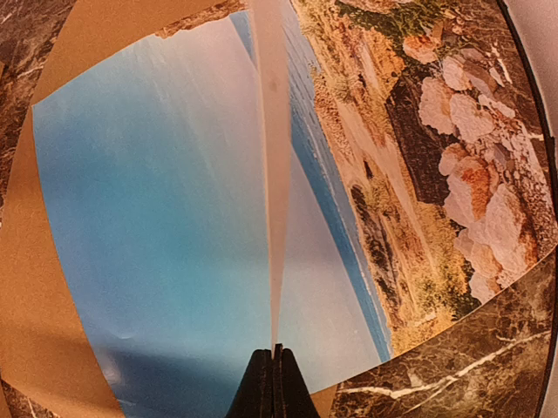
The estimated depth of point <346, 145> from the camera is 18.9 cm.
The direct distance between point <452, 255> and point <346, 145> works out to 10.7 cm.
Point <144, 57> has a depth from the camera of 20.2 cm.
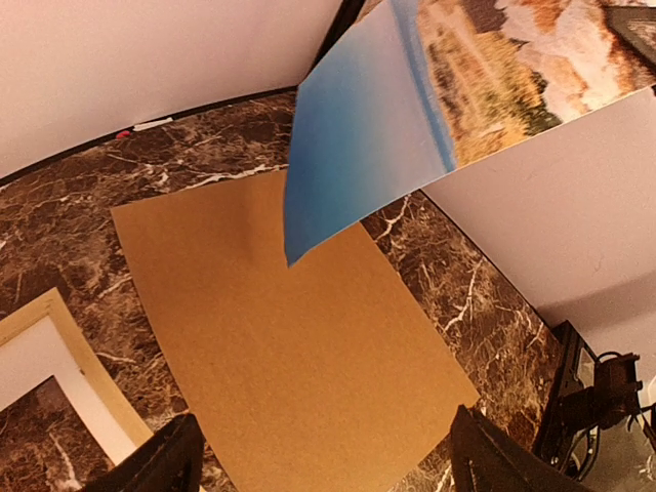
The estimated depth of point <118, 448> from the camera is 21.4 cm.
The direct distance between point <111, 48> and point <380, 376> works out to 50.2 cm.
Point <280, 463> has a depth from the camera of 27.3 cm.
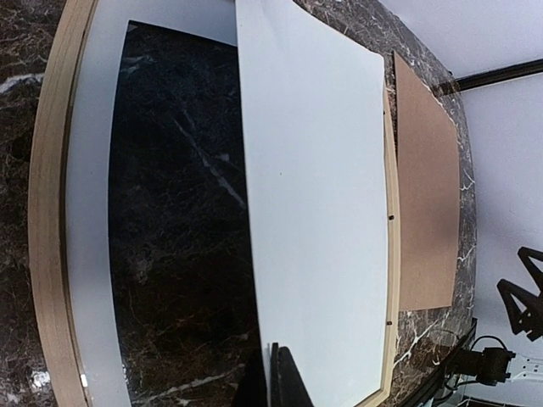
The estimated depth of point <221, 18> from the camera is 20.7 cm.
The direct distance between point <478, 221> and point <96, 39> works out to 91.3 cm.
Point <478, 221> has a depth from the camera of 67.9 cm.
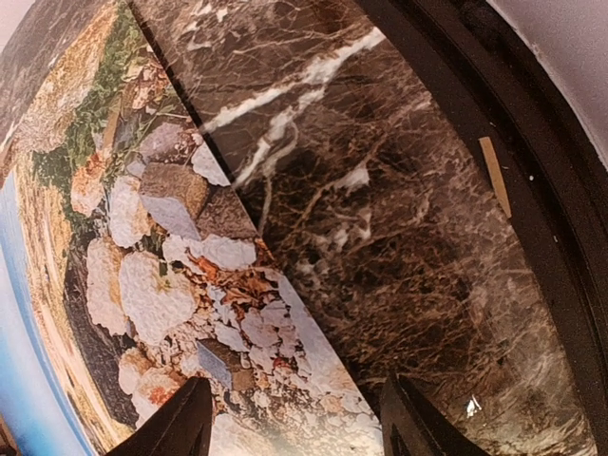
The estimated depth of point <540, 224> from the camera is 8.3 cm.
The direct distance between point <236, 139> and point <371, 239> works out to 6.0 cm.
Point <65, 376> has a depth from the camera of 15.6 cm.
